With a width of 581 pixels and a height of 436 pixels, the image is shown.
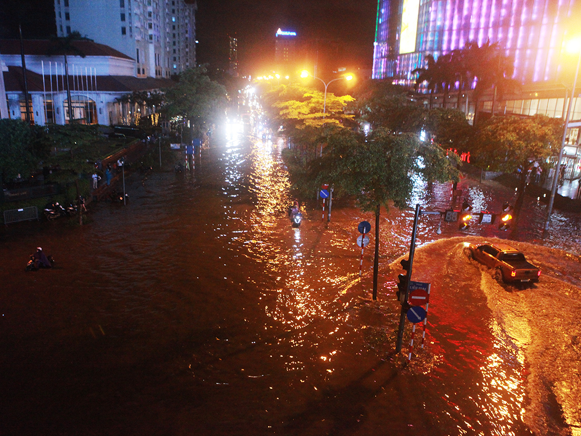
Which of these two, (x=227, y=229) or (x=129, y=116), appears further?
(x=129, y=116)

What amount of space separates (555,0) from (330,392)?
3606 inches

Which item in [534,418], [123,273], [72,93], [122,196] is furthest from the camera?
[72,93]

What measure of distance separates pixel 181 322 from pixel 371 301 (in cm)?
711

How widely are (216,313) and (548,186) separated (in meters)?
33.1

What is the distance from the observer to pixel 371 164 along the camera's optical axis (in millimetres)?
13520

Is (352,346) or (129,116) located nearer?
(352,346)

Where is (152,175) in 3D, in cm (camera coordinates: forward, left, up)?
(3795, 1338, 408)

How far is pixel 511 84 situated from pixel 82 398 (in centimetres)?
5892

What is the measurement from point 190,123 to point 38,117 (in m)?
22.4

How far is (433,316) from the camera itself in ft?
47.3

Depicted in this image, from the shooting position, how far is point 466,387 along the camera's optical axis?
423 inches

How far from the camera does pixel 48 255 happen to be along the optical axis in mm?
17886

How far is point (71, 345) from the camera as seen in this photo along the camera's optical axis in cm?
1156

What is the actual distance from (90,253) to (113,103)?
51129mm

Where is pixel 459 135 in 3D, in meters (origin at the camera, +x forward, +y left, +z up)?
(30.69, -13.00, 6.35)

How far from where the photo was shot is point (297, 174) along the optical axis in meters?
30.7

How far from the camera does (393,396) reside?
10229 mm

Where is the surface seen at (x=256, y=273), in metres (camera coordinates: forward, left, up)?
(17.19, 1.50, -2.43)

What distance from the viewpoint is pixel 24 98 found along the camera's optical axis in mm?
51293

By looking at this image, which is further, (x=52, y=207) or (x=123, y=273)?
(x=52, y=207)

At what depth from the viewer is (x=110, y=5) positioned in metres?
71.3

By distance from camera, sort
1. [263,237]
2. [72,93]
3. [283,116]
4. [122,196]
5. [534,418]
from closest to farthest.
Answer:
[534,418] → [263,237] → [122,196] → [283,116] → [72,93]
